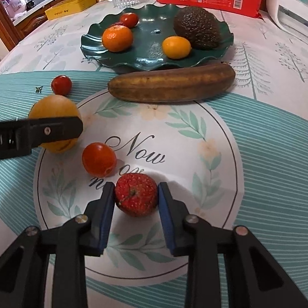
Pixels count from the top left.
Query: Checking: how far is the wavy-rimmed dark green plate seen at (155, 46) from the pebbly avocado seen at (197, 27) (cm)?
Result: It's about 7.0 centimeters.
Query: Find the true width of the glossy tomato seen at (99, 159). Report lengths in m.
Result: About 0.030 meters across.
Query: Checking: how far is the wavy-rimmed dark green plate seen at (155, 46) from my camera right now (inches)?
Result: Close to 8.5 inches.
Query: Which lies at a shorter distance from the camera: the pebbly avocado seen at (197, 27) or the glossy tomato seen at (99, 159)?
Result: The glossy tomato sits closer.
